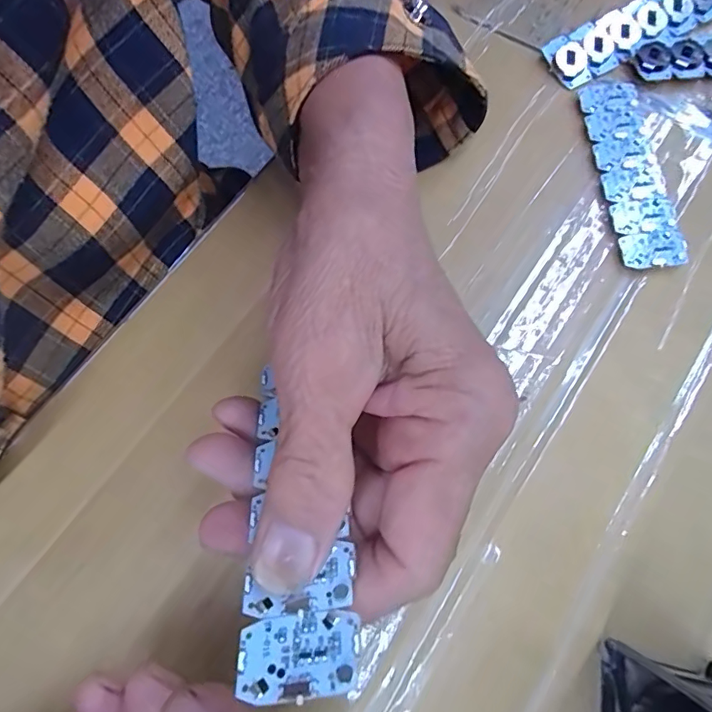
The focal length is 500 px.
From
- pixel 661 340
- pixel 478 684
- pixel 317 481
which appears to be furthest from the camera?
pixel 661 340

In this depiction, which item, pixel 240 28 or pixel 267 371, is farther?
pixel 240 28

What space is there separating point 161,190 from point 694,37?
0.296 meters

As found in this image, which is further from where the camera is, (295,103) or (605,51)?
(605,51)

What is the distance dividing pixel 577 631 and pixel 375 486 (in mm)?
109

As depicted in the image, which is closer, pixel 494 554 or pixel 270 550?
pixel 270 550

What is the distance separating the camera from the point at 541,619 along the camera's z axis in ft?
0.636

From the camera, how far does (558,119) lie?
260mm

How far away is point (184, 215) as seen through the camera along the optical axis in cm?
25.7

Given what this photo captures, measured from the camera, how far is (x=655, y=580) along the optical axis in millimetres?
192

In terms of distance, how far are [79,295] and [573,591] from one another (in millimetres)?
245

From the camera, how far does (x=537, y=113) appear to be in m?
0.263

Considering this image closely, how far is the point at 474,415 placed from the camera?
0.125 m

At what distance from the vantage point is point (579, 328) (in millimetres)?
224

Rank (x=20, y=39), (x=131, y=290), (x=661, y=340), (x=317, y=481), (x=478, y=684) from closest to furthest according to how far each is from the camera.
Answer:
(x=317, y=481), (x=20, y=39), (x=478, y=684), (x=661, y=340), (x=131, y=290)

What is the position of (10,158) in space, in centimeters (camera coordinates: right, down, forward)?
(-11.2, -6.5, 16.5)

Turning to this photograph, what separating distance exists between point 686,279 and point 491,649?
0.181 metres

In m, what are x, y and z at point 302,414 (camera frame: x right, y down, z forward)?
(-0.013, 0.014, 0.125)

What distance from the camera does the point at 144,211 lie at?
227 millimetres

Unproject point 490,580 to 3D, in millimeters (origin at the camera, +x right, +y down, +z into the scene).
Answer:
(53, 88, 200)

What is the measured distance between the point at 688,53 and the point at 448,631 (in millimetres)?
313

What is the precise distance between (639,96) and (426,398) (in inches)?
9.43

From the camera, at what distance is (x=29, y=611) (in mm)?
205
